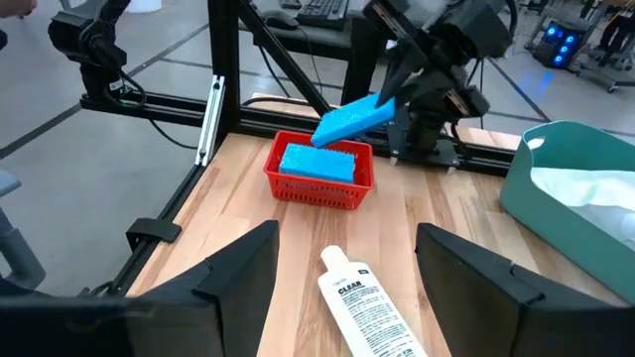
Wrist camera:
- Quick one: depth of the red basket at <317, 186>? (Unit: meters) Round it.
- 0.45 meters
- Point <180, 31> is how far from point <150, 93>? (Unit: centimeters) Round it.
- 357 centimeters
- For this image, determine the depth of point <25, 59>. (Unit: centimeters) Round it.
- 264 centimeters
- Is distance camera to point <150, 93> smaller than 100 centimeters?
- yes
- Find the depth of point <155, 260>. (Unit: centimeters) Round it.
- 38 centimeters
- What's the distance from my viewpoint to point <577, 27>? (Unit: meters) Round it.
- 4.00 meters
